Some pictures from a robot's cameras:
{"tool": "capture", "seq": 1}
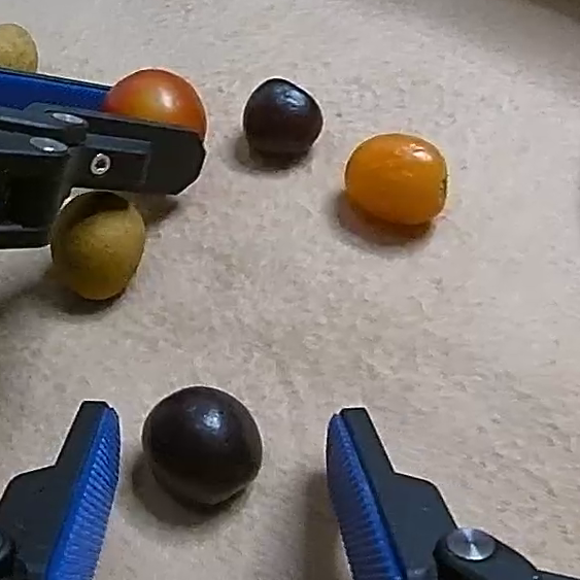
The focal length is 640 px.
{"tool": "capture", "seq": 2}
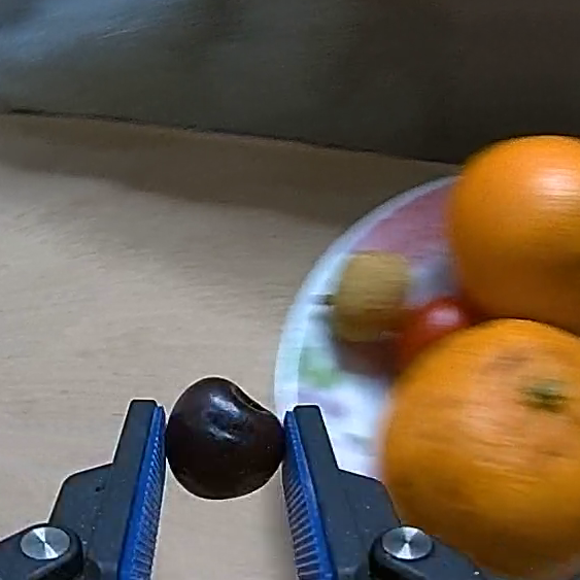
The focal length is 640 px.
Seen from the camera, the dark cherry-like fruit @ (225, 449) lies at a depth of 0.114 m.
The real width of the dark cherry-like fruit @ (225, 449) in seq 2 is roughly 0.023 m.
